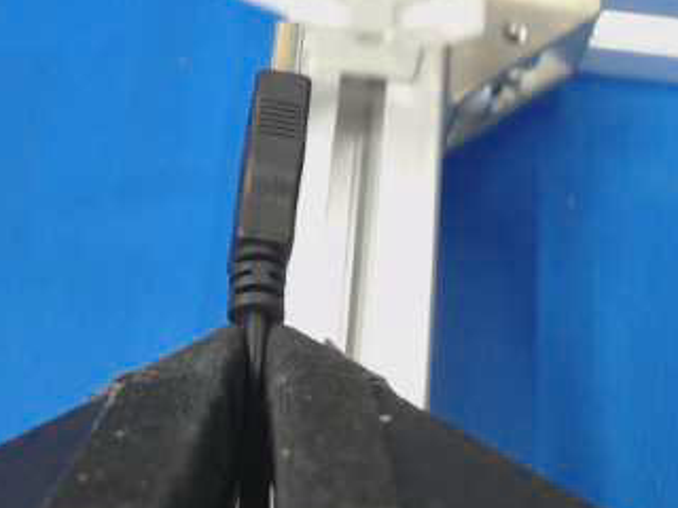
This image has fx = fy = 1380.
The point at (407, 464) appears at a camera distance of 9.9 centimetres.
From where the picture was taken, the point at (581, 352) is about 25.2 centimetres away.
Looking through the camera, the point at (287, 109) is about 17.1 centimetres away.
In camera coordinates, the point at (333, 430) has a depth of 10.8 centimetres.
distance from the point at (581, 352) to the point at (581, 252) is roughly 2.2 centimetres
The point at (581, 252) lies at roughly 26.3 centimetres from the camera.
